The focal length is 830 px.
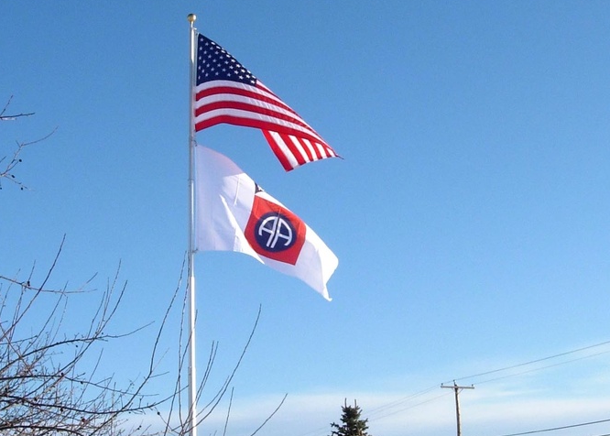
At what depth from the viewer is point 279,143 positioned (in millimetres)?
10811

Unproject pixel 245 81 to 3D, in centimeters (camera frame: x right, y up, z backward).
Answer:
(-78, 179, -1093)

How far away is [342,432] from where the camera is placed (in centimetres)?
1825

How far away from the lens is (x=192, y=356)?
7.47 m

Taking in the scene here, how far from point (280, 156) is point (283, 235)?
1.10 meters

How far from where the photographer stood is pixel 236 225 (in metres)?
10.0

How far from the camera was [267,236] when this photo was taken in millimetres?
10303

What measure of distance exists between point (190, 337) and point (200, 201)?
154 inches

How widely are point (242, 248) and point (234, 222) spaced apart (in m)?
0.33

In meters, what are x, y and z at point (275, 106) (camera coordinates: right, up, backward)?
(-0.39, 1.45, -10.89)

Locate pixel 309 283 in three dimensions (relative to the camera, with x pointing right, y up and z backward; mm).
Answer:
(49, -828, -10512)

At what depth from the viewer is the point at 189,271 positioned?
9233mm

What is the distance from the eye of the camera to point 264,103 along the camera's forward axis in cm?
1082

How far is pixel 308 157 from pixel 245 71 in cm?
140

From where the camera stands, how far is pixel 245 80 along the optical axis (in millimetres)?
10929

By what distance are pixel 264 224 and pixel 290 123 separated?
4.86 feet

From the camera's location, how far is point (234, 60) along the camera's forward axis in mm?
11041

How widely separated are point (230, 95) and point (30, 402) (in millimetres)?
7318
